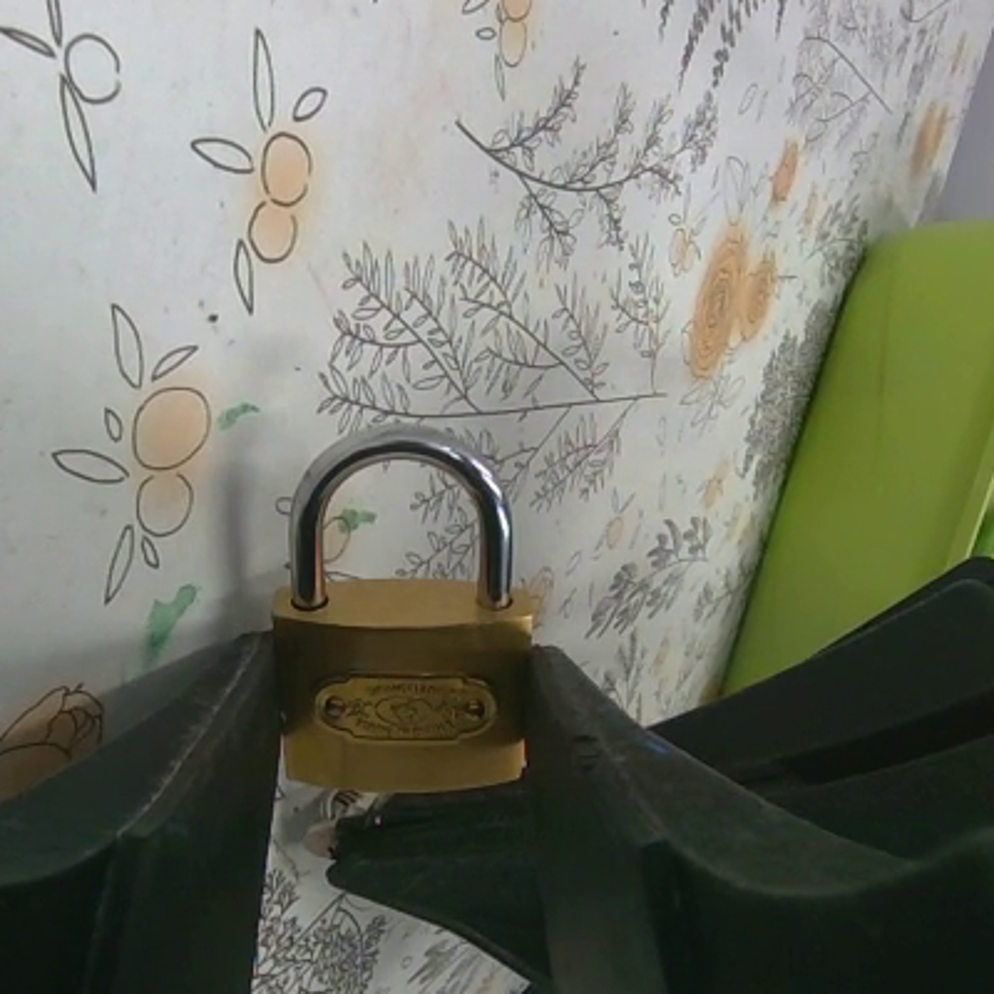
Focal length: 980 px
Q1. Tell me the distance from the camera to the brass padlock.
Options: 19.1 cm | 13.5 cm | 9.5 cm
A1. 13.5 cm

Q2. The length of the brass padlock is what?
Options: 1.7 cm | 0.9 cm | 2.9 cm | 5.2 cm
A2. 5.2 cm

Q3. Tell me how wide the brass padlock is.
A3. 3.6 cm

